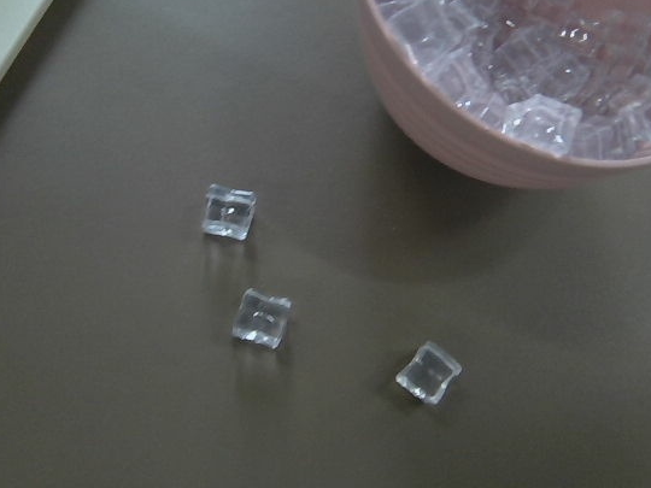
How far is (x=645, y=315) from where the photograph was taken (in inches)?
13.34

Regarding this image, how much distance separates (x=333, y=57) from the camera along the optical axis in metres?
0.356

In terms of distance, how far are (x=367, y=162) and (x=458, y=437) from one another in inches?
6.50

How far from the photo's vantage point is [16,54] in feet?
1.046

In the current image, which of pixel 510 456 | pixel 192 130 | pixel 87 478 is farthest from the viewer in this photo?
pixel 192 130

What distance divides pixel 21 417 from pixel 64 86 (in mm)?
179

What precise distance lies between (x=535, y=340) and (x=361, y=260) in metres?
0.111

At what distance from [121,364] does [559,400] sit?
238 millimetres

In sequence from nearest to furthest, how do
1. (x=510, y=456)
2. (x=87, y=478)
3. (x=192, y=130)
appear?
(x=87, y=478), (x=510, y=456), (x=192, y=130)

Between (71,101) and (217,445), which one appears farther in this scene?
(71,101)

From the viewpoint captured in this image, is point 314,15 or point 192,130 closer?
point 192,130

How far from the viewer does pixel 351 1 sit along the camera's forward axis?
0.374 meters

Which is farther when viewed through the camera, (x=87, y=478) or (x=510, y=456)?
(x=510, y=456)

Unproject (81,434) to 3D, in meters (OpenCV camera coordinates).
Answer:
(-0.119, 0.093, 0.274)

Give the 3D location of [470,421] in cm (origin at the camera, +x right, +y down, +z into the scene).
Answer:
(7.9, 9.6, 30.1)

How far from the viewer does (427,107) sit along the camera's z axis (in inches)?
9.83

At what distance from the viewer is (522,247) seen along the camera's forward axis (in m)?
0.339

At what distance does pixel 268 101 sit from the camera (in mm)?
339

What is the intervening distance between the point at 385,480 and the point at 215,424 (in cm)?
9.2

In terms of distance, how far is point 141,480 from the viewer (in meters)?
0.273

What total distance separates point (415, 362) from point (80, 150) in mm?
217

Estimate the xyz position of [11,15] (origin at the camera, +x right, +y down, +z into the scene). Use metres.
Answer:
(-0.178, -0.130, 0.322)

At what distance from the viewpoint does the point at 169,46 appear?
340mm
